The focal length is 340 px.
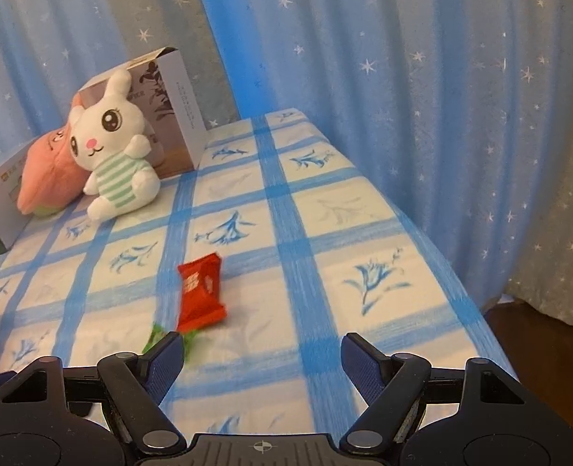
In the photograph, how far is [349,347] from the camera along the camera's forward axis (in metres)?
0.118

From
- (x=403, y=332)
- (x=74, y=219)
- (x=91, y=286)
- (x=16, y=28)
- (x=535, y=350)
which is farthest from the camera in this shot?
(x=535, y=350)

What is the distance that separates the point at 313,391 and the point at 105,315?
215mm

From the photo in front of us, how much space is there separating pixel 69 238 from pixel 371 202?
16.32 inches

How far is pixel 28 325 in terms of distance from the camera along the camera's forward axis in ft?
1.004

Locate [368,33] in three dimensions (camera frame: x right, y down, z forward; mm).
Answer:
(156, -368, 554)

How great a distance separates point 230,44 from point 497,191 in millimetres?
687

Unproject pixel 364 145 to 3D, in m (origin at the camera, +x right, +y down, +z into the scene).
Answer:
(0.163, -0.182, 0.695)

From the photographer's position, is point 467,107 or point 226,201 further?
point 467,107

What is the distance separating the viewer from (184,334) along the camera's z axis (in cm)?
25.7

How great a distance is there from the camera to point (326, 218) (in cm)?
34.5

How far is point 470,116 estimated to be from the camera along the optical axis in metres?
0.636

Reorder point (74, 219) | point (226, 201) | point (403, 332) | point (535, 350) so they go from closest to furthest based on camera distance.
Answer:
point (403, 332) < point (226, 201) < point (74, 219) < point (535, 350)

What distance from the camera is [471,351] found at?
0.662ft

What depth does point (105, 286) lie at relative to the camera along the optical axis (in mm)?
330

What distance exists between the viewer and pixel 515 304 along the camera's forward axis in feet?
3.432

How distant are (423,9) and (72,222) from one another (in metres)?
0.685

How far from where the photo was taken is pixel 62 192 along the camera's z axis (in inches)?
19.69

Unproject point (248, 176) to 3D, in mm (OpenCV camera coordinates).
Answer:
(-50, -75, 453)

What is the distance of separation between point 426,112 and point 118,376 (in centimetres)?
67.1

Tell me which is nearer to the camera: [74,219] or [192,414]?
[192,414]

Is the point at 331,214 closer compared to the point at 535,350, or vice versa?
the point at 331,214

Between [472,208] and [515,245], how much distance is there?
231mm
